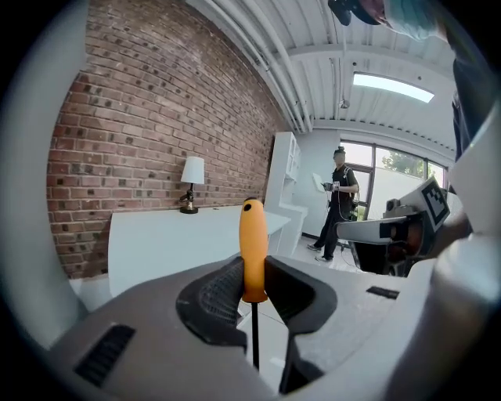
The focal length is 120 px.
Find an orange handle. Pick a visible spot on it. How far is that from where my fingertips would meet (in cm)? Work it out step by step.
Where the fingertips would meet: pixel (259, 253), depth ≈ 11.0 cm
Orange handle: pixel (252, 248), depth ≈ 9.9 cm
Ahead = object depth - fingertip depth = 9.9 - 11.0 = -1.1 cm
Right of the fingertips ≈ -0.7 cm
Down from the fingertips ≈ -1.0 cm
Distance = √(ahead² + right² + down²) = √((-1.1)² + (-0.7)² + (-1.0)²) = 1.6 cm
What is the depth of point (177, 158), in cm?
72.8
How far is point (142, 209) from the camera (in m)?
0.59
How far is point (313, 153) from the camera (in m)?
2.61
